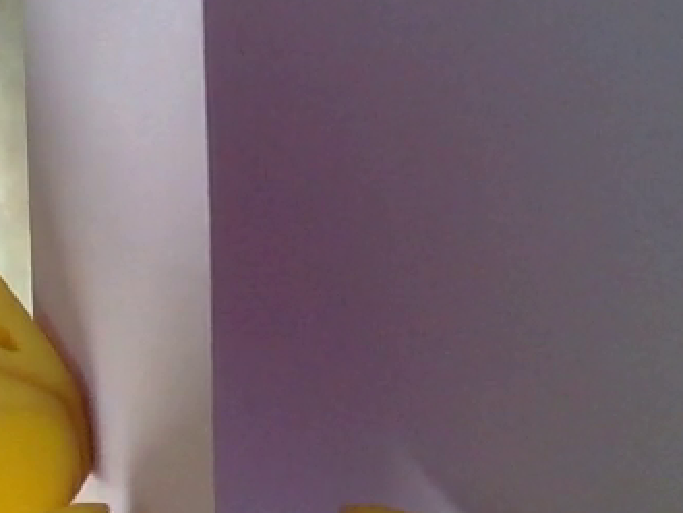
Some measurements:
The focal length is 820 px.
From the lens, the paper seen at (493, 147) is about 89 millimetres away.
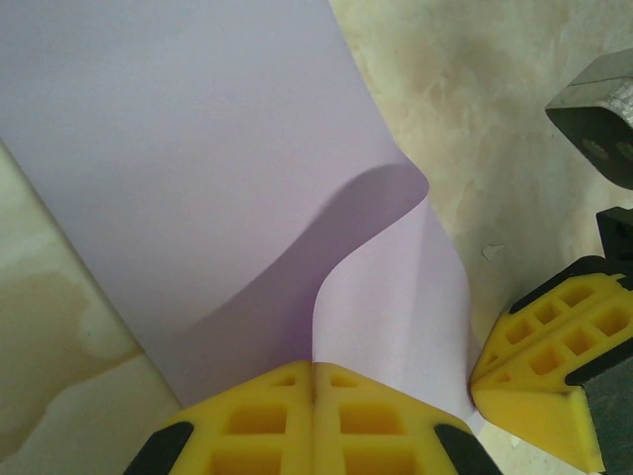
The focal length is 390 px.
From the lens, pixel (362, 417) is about 72 millimetres away.
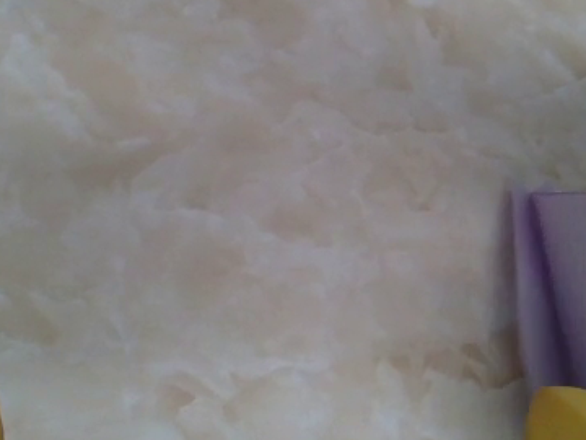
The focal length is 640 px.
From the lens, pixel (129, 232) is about 261 millimetres away.
